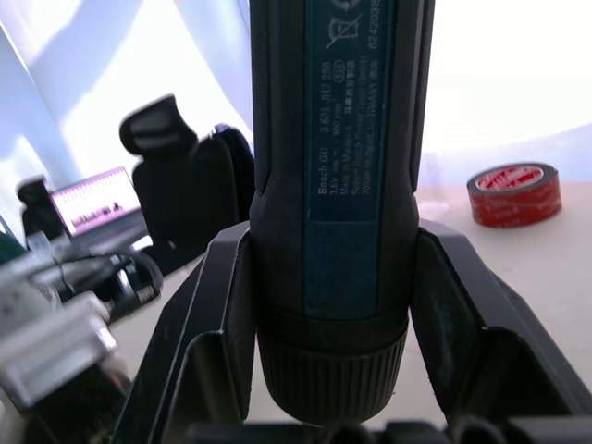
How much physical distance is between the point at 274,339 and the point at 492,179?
54.6cm

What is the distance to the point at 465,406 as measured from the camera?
0.06 metres

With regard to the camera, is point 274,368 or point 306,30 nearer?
point 306,30

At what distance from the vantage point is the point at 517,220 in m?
0.47

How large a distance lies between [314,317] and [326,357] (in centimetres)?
1.0

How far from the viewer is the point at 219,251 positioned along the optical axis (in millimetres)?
76

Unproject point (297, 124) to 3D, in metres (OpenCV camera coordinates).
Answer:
(0.000, -0.017, 0.066)

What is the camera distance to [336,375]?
81 mm

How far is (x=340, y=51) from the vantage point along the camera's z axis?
62mm

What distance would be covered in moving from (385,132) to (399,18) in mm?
19

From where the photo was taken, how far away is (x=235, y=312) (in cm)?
6.4

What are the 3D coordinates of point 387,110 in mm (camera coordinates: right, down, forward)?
(16, -19, 65)

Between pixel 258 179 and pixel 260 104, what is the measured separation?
1.5cm

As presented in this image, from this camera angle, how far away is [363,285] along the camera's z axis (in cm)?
7.4

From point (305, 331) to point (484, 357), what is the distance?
35 mm

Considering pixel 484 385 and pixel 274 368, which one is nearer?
pixel 484 385

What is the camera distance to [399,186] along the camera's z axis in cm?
7.0

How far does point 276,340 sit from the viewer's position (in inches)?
3.29

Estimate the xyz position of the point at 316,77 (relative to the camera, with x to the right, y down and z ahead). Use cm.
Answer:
(0.4, -2.5, 6.3)
